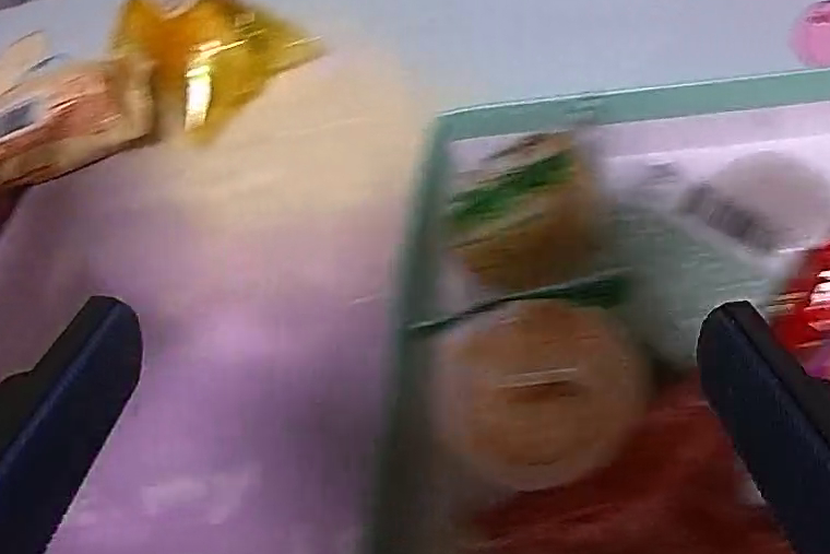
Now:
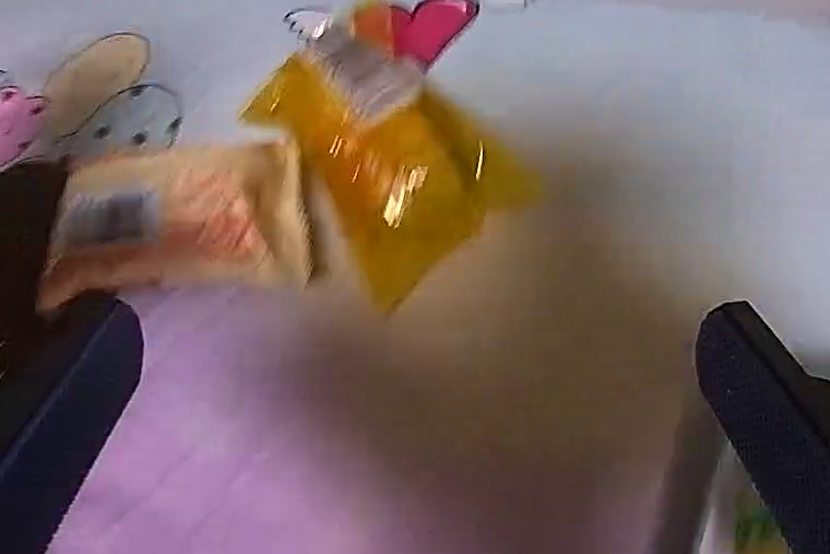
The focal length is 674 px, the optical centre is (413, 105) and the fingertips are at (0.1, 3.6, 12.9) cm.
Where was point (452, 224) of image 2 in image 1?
[248, 87]
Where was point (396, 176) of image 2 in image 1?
[195, 50]
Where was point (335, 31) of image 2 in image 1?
out of view
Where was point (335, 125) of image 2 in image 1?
[155, 26]
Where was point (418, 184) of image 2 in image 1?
[213, 54]
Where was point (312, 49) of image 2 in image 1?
out of view
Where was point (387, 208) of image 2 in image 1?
[189, 70]
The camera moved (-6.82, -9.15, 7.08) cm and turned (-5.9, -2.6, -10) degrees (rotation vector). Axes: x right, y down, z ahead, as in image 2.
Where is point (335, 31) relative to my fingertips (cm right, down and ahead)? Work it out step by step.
Match in image 1: out of view, so can't triangulate
Depth by eye: about 23.7 cm
Right of the camera = (x - centre x) * depth / focal length = (335 - 413) * 23.7 / 674 = -2.7 cm
Down from the camera = (y - centre y) * depth / focal length = (31 - 105) * 23.7 / 674 = -2.6 cm
From the fingertips = (right, down, depth) - fingertips = (-2.7, -2.6, 23.7) - (0.1, 3.6, 12.9) = (-2.8, -6.2, 10.8) cm
Between the fingers? no
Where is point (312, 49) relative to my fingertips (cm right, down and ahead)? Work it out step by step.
Match in image 1: out of view, so can't triangulate
Depth by eye: about 23.2 cm
Right of the camera = (x - centre x) * depth / focal length = (312 - 413) * 23.2 / 674 = -3.5 cm
Down from the camera = (y - centre y) * depth / focal length = (49 - 105) * 23.2 / 674 = -1.9 cm
From the fingertips = (right, down, depth) - fingertips = (-3.5, -1.9, 23.2) - (0.1, 3.6, 12.9) = (-3.6, -5.5, 10.3) cm
Between the fingers? no
